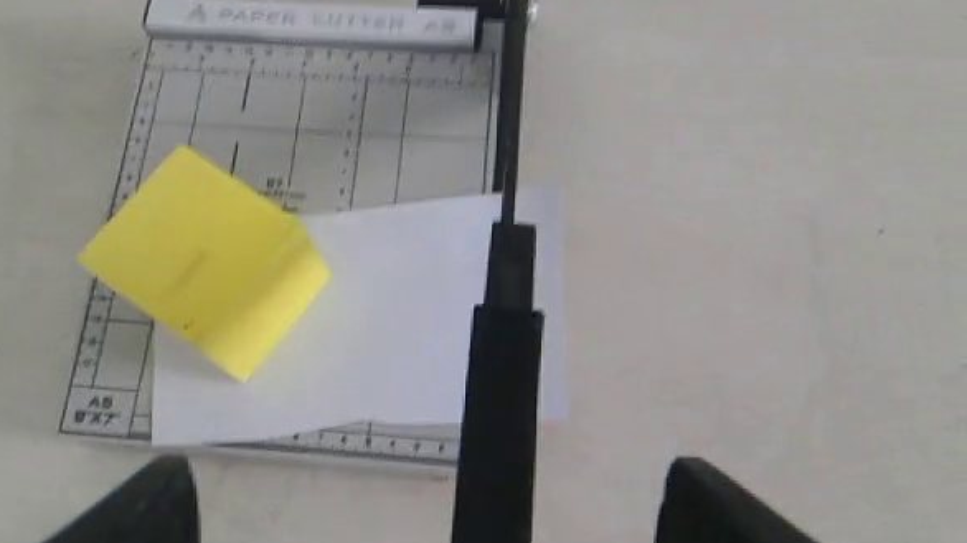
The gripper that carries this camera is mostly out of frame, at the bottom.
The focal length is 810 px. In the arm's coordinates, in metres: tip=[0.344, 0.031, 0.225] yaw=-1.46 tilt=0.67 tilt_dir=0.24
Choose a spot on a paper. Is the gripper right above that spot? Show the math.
Paper: pixel (202, 251)
Spot straight below the gripper: (451, 532)
Error right in the image ≈ -0.096 m
Error up in the image ≈ 0.100 m
Image right, in the arm's axes = (cos(yaw), sin(yaw)) = (cos(-1.46), sin(-1.46)) = (0.111, -0.994)
Image up, in the arm's axes = (-sin(yaw), cos(yaw)) = (0.994, 0.111)
Move = error right · image right + error up · image up = -0.096 · (0.111, -0.994) + 0.100 · (0.994, 0.111) = (0.089, 0.107) m
Target = tip + move = (0.344, 0.031) + (0.089, 0.107) = (0.433, 0.138) m
Distance to move = √(0.089² + 0.107²) = 0.139 m
Lined up (within 0.02 m)? 0.139 ≥ 0.02, so no
